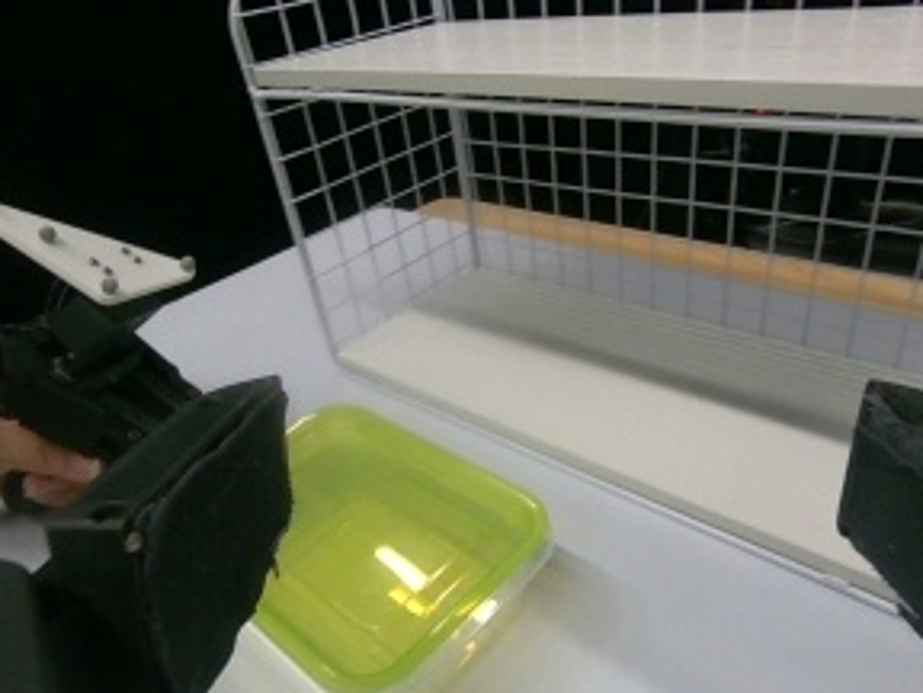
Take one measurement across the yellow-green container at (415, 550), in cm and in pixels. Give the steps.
Actual size ≈ 10.7 cm
Edge pixels: (298, 665), (448, 452)
Size in pixels = √((448 - 298)² + (665 - 452)²) = 261 px
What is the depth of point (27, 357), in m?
0.31
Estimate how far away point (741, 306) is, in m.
0.49
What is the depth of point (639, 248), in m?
0.60
